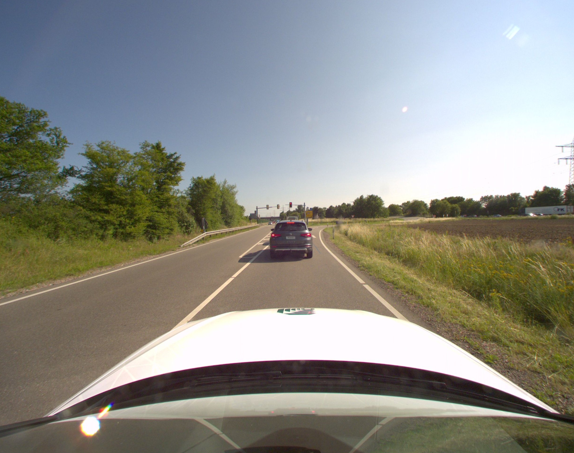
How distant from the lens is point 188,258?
10.3 meters

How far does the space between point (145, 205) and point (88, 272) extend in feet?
27.1

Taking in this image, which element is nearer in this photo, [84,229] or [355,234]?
[84,229]

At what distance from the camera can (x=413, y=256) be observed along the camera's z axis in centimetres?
857

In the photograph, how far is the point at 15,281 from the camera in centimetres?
643

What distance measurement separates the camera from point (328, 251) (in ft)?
37.6

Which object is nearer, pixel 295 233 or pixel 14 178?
pixel 295 233

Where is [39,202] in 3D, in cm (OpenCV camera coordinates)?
(-1175, -114, 1114)

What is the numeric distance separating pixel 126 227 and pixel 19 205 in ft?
14.7

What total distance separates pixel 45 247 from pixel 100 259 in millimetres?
2357

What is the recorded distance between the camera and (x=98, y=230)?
41.0ft

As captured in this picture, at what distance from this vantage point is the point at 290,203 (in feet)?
195

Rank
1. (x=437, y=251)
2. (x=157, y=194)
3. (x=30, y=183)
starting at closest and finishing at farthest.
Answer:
(x=437, y=251) → (x=30, y=183) → (x=157, y=194)

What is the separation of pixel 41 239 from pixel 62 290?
6.76 meters

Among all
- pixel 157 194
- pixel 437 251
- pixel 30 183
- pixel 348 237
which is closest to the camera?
pixel 437 251

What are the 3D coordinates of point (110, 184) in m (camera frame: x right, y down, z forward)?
(-10.35, -2.46, 13.60)

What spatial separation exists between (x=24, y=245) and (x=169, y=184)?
1003 cm

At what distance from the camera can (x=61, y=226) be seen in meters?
10.7

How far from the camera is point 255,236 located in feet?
81.2

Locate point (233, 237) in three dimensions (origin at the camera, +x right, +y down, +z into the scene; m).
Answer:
(-5.28, 1.11, 22.88)

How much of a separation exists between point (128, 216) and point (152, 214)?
1.99 meters

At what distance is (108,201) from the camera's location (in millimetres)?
14775

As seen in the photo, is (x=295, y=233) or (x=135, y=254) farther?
(x=135, y=254)
